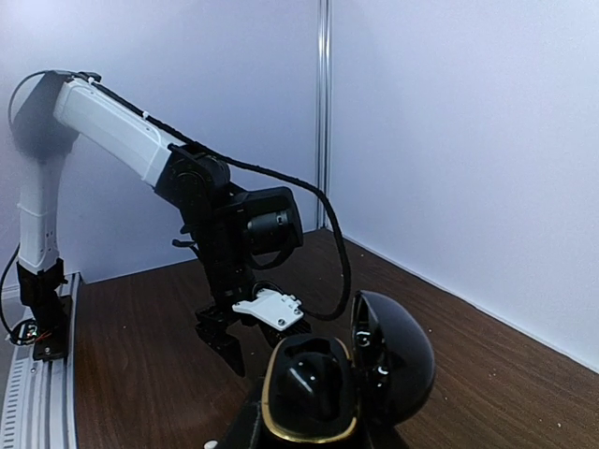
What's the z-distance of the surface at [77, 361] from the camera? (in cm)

~38.9 centimeters

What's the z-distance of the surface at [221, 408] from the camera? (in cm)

~35.7 centimeters

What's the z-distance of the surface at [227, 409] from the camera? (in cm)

~35.5 centimeters

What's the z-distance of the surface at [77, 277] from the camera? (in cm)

~62.9 centimeters

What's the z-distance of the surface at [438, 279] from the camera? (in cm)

~66.1 centimeters

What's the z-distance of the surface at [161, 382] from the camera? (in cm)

~38.6 centimeters

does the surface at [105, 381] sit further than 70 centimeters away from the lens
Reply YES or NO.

NO

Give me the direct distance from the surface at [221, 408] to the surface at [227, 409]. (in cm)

~0.9 centimeters

